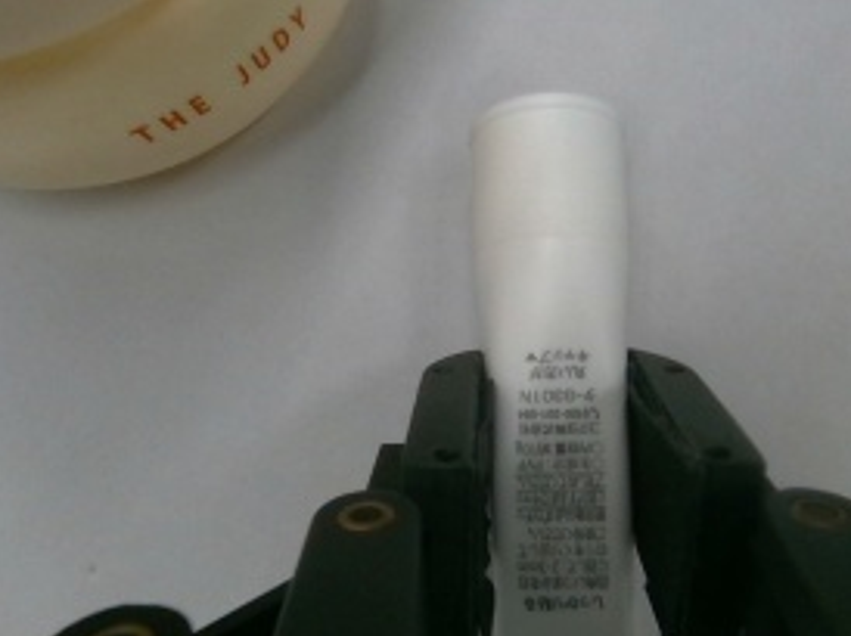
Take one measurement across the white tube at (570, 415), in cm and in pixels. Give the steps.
Real span ≈ 1.6 cm
Opposite edges: (496, 418), (623, 414)
Span in the image = √((623 - 496)² + (418 - 414)²) = 127 px
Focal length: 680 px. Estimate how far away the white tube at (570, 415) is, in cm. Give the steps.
Depth = focal length · real span / span in the image = 680 · 1.6 / 127 = 8.6 cm
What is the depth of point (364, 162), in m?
0.120
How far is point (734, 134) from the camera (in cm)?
12.1
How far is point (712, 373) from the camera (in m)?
0.114
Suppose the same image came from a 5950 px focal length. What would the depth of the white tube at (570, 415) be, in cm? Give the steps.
Depth = focal length · real span / span in the image = 5950 · 1.6 / 127 = 75.0 cm
